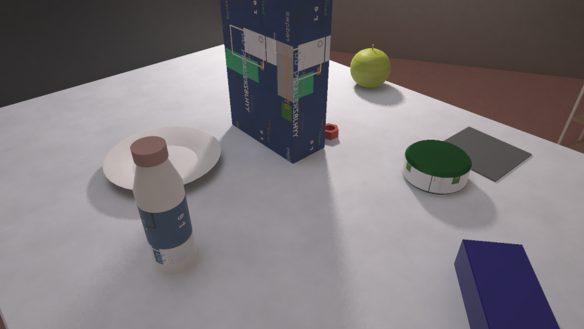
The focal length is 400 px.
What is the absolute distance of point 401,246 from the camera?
0.448m

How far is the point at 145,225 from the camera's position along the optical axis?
382 millimetres

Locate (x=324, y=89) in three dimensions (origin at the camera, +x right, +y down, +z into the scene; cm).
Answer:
(4.4, -10.2, 54.7)

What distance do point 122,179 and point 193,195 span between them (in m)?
0.097

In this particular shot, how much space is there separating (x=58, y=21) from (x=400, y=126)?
2.055ft

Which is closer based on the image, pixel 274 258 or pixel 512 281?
pixel 512 281

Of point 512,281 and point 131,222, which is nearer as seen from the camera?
point 512,281

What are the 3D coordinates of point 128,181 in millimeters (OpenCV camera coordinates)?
(-212, 22, 523)

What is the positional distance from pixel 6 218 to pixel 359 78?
585 millimetres

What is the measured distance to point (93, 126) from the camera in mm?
659

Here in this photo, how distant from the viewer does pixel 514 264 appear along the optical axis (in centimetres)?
37.8

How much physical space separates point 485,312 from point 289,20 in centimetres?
35.5

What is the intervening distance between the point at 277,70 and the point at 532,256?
0.363 meters

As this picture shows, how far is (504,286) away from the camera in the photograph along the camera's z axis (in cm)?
35.7

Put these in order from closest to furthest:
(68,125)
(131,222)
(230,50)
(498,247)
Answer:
(498,247) → (131,222) → (230,50) → (68,125)

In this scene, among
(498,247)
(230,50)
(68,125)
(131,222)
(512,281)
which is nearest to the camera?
(512,281)

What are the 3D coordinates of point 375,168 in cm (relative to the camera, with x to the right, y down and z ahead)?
(11.8, 0.6, 56.6)

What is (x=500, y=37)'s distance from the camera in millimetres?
2454

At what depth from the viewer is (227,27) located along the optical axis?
1.844 ft

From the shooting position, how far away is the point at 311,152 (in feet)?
1.943

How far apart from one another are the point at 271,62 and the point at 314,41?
6.2 cm

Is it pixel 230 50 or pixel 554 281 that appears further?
pixel 230 50

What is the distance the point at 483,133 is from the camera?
2.097 feet
